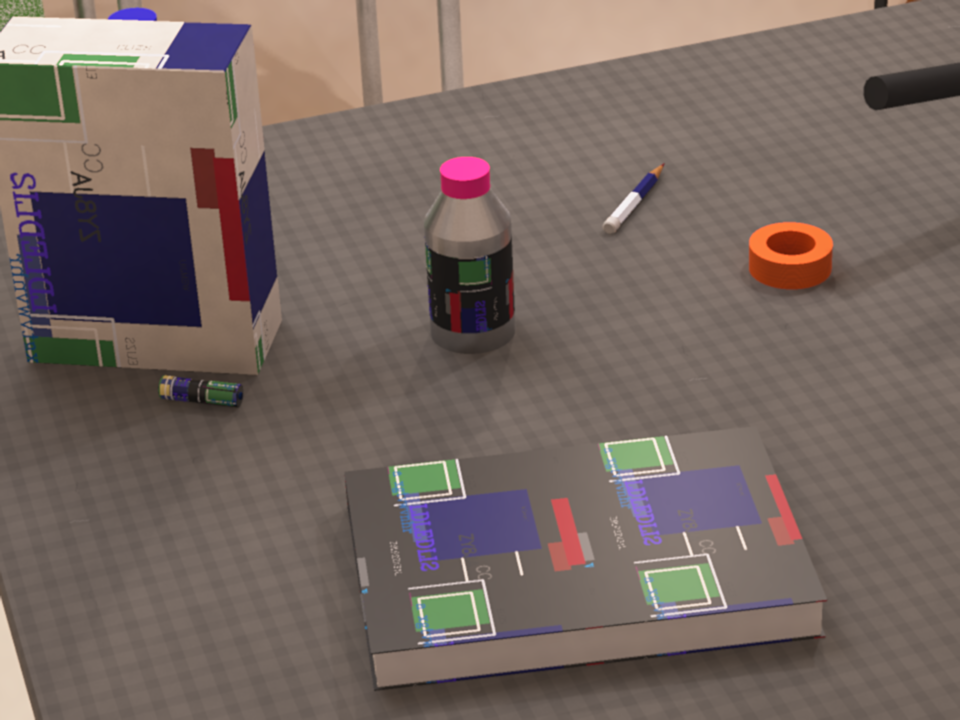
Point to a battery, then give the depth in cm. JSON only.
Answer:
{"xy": [201, 391], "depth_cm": 143.6}

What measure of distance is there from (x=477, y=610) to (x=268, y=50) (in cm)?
244.2

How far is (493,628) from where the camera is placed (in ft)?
3.983

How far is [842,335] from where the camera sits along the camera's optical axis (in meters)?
1.480

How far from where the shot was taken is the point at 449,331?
1475 millimetres

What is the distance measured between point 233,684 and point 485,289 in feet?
1.113

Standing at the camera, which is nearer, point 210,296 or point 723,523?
point 723,523

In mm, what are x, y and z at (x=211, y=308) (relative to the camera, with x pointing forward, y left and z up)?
(1447, 163, 31)

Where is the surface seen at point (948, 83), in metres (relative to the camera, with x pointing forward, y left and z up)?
(1.525, -0.301, 0.177)

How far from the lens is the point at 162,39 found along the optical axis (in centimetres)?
139.6

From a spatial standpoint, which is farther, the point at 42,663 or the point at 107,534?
the point at 107,534

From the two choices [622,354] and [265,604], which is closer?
[265,604]

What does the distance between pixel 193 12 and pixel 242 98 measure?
235.6cm

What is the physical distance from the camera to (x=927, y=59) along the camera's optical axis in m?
1.800

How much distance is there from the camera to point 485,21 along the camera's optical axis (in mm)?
3629

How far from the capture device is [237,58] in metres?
1.382

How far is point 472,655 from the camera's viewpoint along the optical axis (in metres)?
1.213

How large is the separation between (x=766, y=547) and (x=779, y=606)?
49mm
